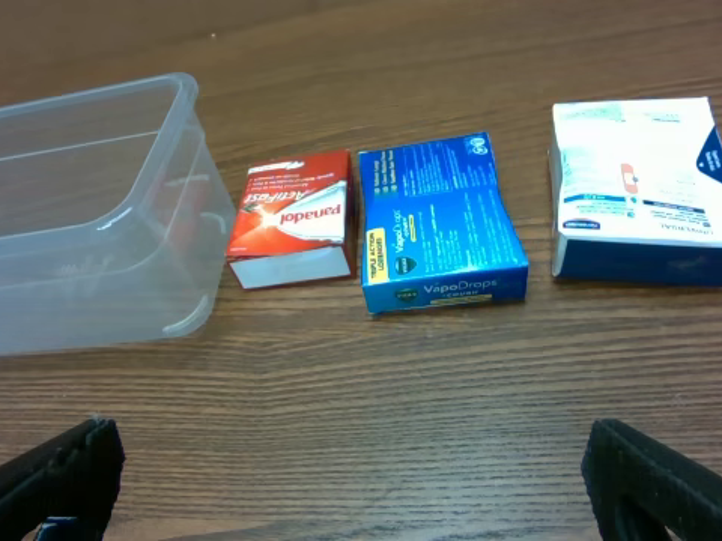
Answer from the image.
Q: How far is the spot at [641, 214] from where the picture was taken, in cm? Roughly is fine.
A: 23 cm
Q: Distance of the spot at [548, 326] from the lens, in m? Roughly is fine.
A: 0.24 m
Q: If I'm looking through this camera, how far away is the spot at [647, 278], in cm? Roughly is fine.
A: 24 cm
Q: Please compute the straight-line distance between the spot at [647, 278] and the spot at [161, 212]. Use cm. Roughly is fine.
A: 24 cm
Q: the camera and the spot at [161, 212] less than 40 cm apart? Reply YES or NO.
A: YES
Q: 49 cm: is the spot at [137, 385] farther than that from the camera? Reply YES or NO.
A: NO
